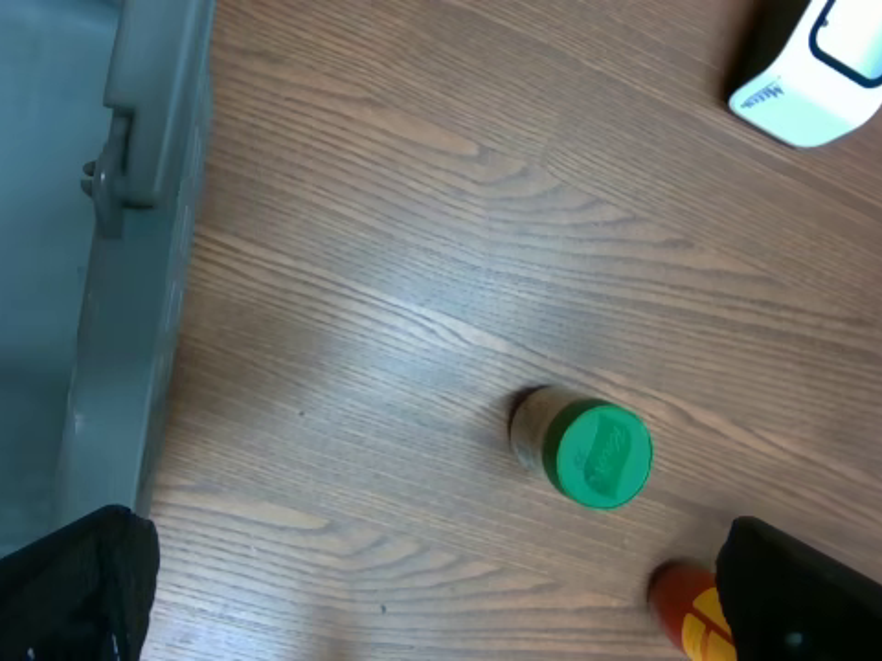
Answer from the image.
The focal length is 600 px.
Prompt: Estimate the offset from the camera to the green-lidded jar in inches, expressed along x right, y down, z forward.
Response: (3.5, 2.5, 14.2)

